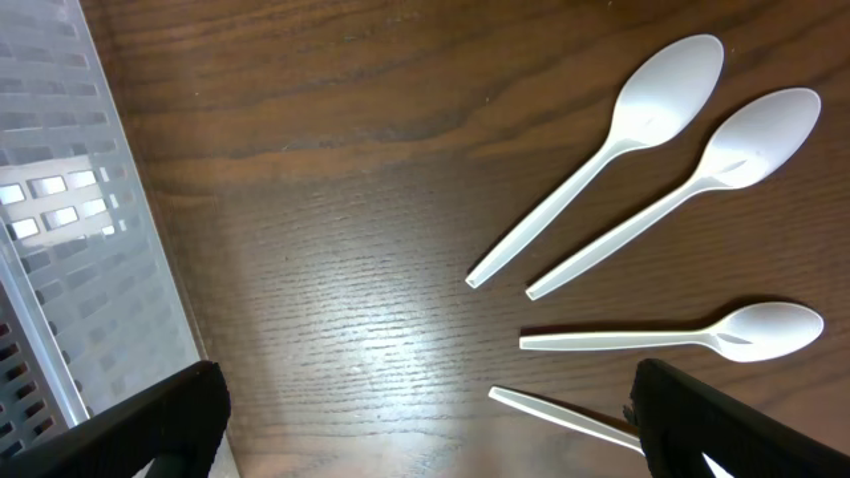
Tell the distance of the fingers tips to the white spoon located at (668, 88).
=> about 19.2 centimetres
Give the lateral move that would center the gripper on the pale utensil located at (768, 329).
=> right by 19.2 centimetres
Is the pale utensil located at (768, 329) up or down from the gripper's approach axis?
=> down
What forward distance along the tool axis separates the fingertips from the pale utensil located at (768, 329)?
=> about 12.4 centimetres
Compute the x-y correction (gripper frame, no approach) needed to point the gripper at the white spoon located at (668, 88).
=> right by 11.7 centimetres and up by 5.1 centimetres
